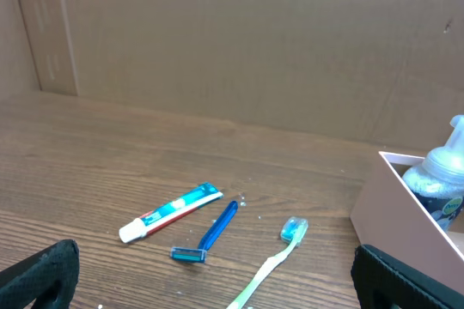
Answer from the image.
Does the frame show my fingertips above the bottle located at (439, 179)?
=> No.
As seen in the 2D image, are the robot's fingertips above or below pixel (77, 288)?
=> Above.
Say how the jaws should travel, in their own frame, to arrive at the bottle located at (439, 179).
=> Right: 22.6 centimetres, then down: 7.4 centimetres, then forward: 17.2 centimetres.
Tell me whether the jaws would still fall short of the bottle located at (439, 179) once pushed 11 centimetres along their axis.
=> Yes.
